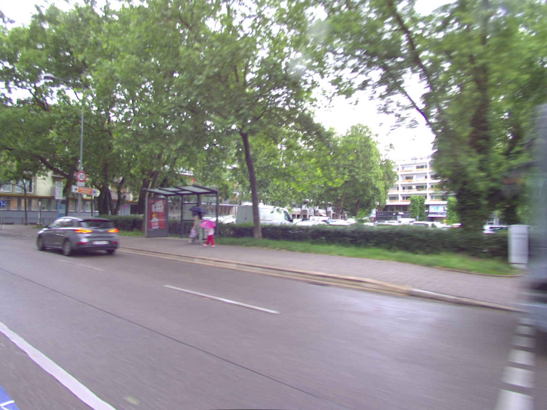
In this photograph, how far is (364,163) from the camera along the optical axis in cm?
6161

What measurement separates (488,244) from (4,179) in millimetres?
43332

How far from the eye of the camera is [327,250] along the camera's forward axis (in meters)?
13.1

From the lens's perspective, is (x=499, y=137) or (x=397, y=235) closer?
(x=499, y=137)

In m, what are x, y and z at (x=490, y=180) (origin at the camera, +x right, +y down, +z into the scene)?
(7.78, -0.86, 12.86)

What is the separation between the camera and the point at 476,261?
35.6ft

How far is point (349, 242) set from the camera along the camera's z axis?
50.1ft

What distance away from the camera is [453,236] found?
1298cm

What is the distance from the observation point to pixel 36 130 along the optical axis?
2618 cm

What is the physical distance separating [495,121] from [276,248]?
8932mm

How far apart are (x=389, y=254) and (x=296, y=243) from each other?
13.2 ft

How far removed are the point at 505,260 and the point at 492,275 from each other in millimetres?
3148

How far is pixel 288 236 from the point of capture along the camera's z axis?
57.1 ft

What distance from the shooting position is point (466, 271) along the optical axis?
9.68 meters

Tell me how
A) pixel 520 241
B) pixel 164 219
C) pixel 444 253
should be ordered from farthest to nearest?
pixel 164 219 > pixel 444 253 > pixel 520 241

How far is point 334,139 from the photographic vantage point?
51.9 ft

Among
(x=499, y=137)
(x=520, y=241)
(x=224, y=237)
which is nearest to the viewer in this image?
(x=520, y=241)

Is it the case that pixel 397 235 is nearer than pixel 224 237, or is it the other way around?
pixel 397 235

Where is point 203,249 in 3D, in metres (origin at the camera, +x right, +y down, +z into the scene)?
(-2.87, 1.79, 13.85)

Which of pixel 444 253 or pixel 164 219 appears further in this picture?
pixel 164 219

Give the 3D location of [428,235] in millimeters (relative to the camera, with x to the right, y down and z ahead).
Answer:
(5851, 1115, 13406)

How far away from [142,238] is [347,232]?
11705 mm

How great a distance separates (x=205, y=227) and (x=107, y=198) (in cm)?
2295
